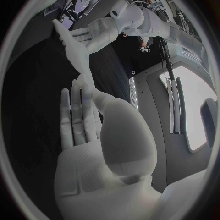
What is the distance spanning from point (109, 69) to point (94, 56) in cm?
44.2

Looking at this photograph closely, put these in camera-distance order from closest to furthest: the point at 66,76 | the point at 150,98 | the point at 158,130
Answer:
the point at 66,76 < the point at 158,130 < the point at 150,98

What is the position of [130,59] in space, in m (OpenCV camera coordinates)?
(0.965, -1.742, 2.248)

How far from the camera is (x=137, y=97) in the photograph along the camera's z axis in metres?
2.014

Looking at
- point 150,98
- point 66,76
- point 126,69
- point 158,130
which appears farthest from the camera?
point 126,69

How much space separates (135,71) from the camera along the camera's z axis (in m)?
2.578

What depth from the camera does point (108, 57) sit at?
4.431 ft

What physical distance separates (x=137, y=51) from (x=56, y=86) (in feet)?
9.260

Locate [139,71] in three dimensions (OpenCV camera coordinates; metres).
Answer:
(1.473, -1.454, 2.513)

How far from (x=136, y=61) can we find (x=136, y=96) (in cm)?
131.4

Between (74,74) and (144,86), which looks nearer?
(74,74)

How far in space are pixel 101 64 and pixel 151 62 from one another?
7.842 ft

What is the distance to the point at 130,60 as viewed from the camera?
7.482 feet

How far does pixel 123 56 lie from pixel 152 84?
60.44 inches

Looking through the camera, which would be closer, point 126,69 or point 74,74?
point 74,74

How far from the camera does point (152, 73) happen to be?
189.0 cm

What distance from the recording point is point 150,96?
1.609 m

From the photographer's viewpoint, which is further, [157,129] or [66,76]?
[157,129]

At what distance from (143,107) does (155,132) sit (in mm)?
719

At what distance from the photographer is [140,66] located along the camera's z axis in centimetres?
231.8

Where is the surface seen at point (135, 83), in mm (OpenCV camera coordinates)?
(1197, -937, 2461)

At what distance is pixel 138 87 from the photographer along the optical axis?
2208 millimetres

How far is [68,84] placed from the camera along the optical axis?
18.27 inches
